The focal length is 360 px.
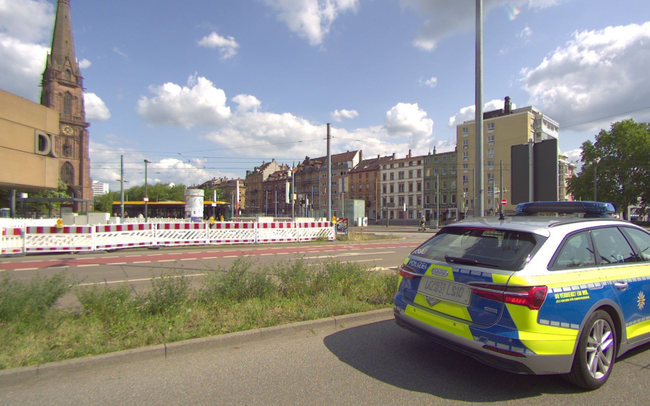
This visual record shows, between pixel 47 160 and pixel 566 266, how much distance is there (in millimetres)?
27021

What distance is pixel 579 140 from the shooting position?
74536mm

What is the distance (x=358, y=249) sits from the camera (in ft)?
47.0

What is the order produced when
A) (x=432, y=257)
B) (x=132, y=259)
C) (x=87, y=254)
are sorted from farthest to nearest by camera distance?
(x=87, y=254) > (x=132, y=259) > (x=432, y=257)

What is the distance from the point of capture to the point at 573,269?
3.07 metres

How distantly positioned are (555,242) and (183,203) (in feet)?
68.1

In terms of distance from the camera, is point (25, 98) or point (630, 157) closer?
point (25, 98)

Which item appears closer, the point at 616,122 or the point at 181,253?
the point at 181,253

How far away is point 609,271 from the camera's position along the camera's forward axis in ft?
10.9

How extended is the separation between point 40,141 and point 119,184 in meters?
13.8

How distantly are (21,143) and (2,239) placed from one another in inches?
215

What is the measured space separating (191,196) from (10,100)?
34.2ft

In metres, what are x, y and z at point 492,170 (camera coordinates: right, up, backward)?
(36.76, 6.80, -78.10)

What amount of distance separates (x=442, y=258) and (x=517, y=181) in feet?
24.9

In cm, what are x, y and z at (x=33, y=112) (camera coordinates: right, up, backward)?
(-1685, 504, -2120)

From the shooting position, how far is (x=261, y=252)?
43.2ft

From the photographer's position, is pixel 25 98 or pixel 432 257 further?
pixel 25 98

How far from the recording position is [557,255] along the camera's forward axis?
444 cm

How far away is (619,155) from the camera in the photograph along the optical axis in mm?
66965

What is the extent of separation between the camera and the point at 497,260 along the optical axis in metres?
3.44

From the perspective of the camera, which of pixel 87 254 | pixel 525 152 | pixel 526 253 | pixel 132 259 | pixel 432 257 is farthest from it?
pixel 87 254

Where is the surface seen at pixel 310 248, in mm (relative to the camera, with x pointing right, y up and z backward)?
(-607, -1814, -14926)

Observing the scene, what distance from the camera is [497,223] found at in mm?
3495
